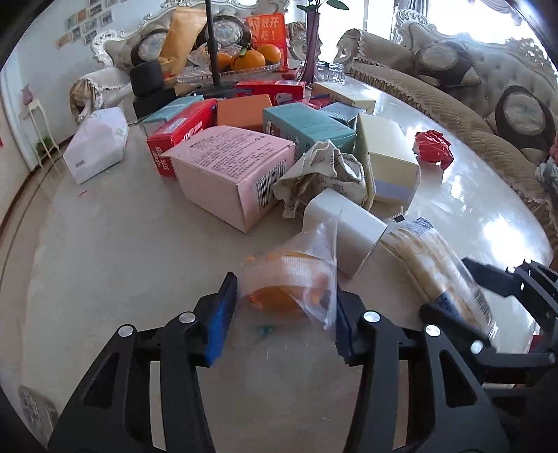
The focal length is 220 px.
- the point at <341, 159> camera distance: 118 millimeters.
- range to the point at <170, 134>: 165 millimeters.
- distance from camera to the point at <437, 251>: 113 millimeters.
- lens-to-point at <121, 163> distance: 229 millimeters.
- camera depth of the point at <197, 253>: 141 millimeters.
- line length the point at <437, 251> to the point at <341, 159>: 89 millimeters.
